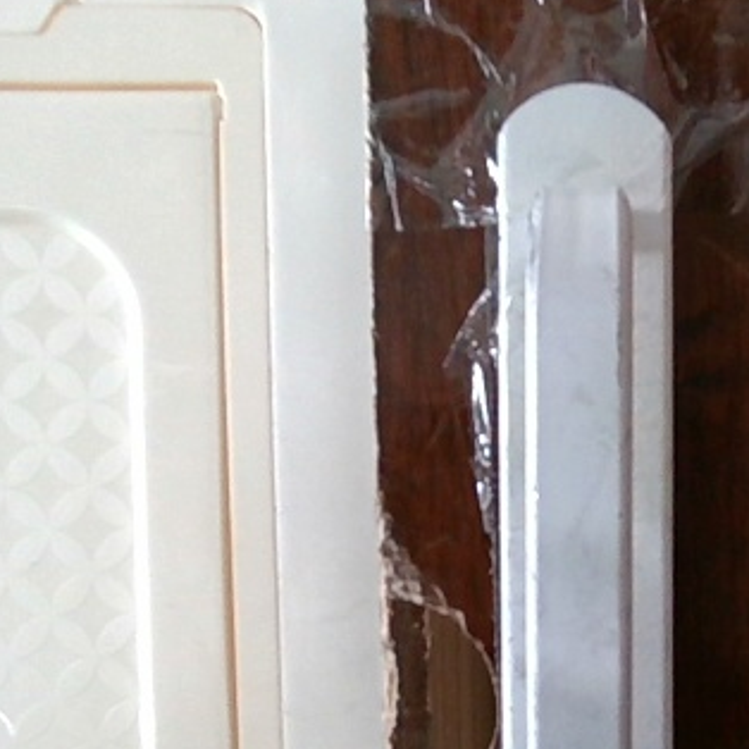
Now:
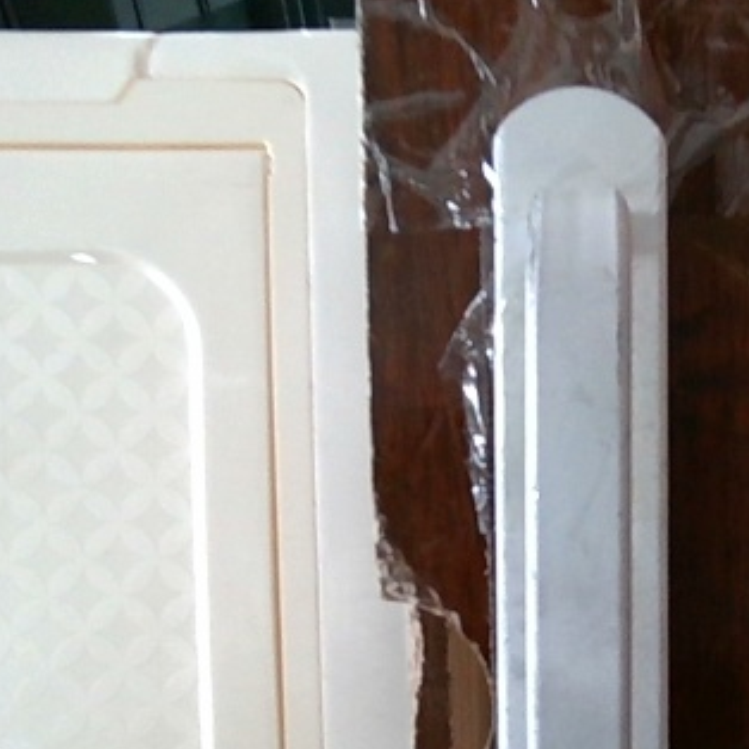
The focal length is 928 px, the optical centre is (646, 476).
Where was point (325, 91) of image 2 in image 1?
[286, 20]
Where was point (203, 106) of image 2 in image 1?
[143, 38]
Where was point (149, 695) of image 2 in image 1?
[83, 731]
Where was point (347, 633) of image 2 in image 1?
[311, 662]
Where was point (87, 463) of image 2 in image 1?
[10, 461]
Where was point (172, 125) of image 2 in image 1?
[107, 61]
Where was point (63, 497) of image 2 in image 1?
out of view
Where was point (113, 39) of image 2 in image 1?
out of view
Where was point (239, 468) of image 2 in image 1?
[187, 467]
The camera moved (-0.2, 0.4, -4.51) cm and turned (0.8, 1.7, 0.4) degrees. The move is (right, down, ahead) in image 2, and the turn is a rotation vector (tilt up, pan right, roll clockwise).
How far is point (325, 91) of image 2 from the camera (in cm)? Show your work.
Same point in image 1: (286, 20)
Lens distortion: small
Without the rotation = (286, 20) rotated by (-0.8, -1.7, -0.4) degrees = (253, 33)
Parallax in x = 253 - 325 = -72 px
Pixels from centre = 253 - 646 = -393 px
Depth = (focal length · move right - pixels from centre · move ahead) / parallax = (928 · (-0.2) - (-393) · (-4.51)) / (-72) = (-185.6 - 1772.43) / (-72) = -1958.03 / (-72) = 27.2 cm
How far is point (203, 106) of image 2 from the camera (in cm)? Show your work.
Same point in image 1: (143, 38)
Lens distortion: small
Without the rotation = (143, 38) rotated by (-0.8, -1.7, -0.4) degrees = (107, 50)
Parallax in x = 107 - 203 = -96 px
Pixels from centre = 107 - 646 = -539 px
Depth = (focal length · move right - pixels from centre · move ahead) / parallax = (928 · (-0.2) - (-539) · (-4.51)) / (-96) = (-185.6 - 2430.89) / (-96) = -2616.49 / (-96) = 27.3 cm
